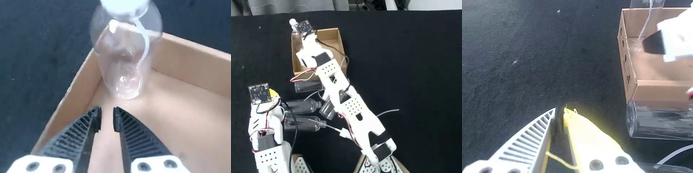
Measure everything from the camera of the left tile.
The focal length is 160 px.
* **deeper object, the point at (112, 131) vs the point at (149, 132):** point at (112, 131)
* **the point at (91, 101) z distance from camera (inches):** 6.8
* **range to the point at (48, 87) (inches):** 7.1
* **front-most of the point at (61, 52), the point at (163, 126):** point at (163, 126)
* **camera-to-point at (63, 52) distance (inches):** 7.6
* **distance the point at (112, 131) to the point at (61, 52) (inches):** 4.2
